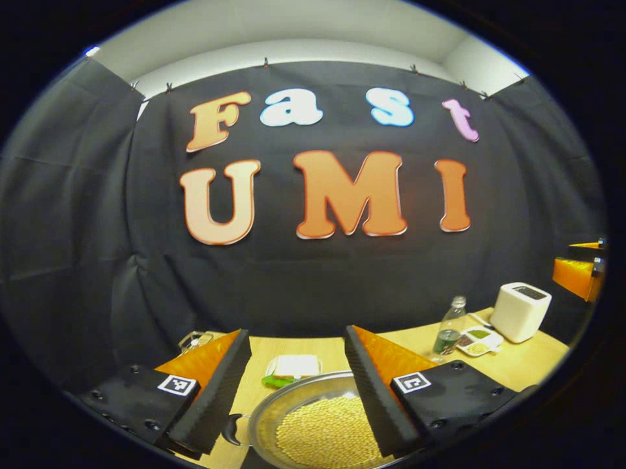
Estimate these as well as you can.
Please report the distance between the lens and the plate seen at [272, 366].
0.449 m
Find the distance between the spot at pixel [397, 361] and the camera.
0.089 m
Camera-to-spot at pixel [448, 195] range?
0.593 m
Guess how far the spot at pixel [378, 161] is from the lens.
0.614 m
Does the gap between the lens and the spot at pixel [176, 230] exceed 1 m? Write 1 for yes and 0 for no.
0
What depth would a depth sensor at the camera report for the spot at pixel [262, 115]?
0.654 m
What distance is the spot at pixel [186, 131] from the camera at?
0.651 m
